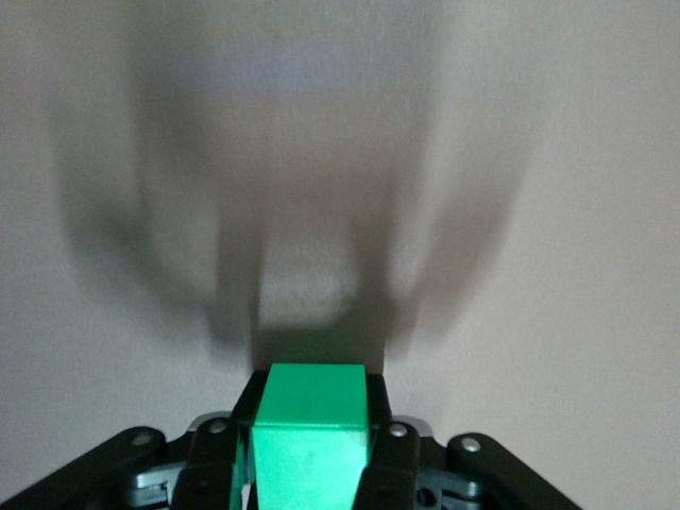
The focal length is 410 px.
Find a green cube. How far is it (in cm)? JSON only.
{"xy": [311, 436], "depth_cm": 11.2}
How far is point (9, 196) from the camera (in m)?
0.124
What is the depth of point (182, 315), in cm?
14.3
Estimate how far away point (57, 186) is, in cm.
12.4
